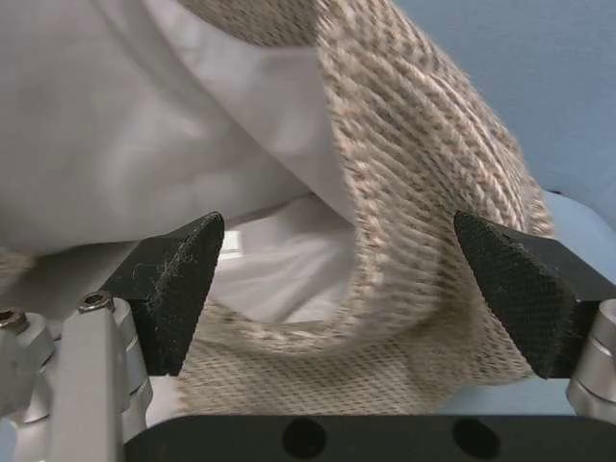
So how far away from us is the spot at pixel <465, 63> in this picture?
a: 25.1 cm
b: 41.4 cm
b: 41.4 cm
